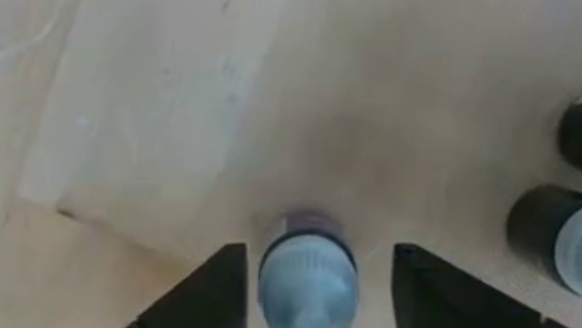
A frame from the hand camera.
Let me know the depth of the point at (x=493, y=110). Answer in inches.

It's roughly 5 inches from the lens.

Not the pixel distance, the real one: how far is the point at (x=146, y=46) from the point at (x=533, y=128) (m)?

About 0.09 metres, straight-line.

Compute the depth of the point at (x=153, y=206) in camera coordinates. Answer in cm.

Close to 13 centimetres.

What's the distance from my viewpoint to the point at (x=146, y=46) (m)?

The camera is 0.13 metres from the point at (x=146, y=46).

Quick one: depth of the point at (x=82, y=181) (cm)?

I'd estimate 13 centimetres.

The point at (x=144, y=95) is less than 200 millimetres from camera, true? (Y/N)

Y

